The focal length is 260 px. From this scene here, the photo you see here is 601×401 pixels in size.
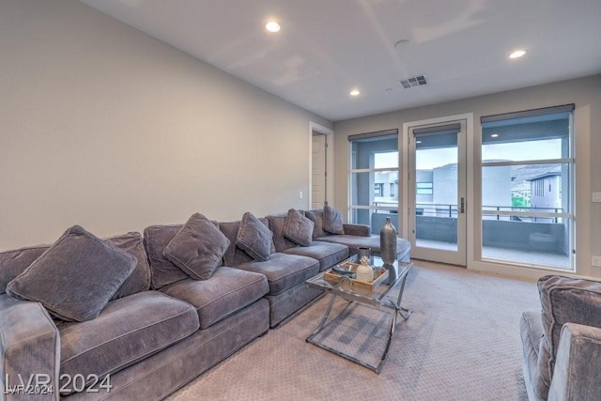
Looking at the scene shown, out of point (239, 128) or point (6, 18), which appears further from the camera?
point (239, 128)

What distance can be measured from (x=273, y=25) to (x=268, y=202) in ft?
7.47

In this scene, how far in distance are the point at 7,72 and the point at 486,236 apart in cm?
571

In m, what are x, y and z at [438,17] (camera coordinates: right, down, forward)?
(1.19, -1.59, 2.25)

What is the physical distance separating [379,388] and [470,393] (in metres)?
0.56

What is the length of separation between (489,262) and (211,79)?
4792 millimetres

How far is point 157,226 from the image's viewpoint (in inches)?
91.0

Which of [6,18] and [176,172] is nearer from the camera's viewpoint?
[6,18]

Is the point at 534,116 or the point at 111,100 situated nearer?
the point at 111,100

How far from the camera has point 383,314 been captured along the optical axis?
2.60 metres

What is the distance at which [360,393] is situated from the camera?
1.61 metres

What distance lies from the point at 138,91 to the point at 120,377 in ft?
7.50

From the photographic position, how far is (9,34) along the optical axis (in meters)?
1.74

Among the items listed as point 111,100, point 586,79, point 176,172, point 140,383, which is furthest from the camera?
point 586,79

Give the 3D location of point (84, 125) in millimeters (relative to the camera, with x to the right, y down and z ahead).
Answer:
(-1742, -605, 2082)

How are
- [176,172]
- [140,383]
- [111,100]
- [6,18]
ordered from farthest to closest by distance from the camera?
[176,172] > [111,100] > [6,18] > [140,383]

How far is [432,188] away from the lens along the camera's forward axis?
4.57 metres

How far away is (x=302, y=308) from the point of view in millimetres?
2738

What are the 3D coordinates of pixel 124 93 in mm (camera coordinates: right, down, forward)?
(-1581, -961, 2322)

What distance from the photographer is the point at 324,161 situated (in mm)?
5504

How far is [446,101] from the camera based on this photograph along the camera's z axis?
4.34 metres

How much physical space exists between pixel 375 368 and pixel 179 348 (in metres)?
1.31

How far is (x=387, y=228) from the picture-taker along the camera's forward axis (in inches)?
102
